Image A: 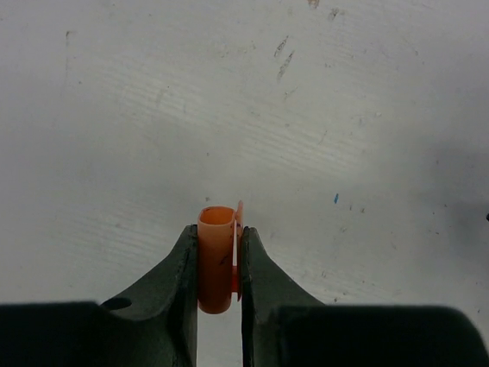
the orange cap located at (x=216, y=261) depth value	122mm.
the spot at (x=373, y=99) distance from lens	198mm.
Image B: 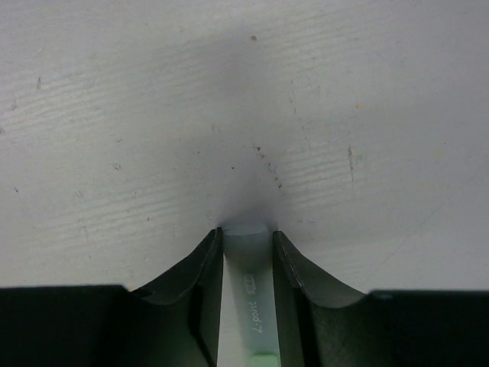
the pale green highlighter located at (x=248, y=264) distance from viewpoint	141mm.
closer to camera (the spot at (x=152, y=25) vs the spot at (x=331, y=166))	The spot at (x=152, y=25).
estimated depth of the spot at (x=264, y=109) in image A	197mm.
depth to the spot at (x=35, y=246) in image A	200mm.
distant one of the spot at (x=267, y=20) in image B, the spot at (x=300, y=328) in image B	The spot at (x=267, y=20) in image B.
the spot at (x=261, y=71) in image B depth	126mm.
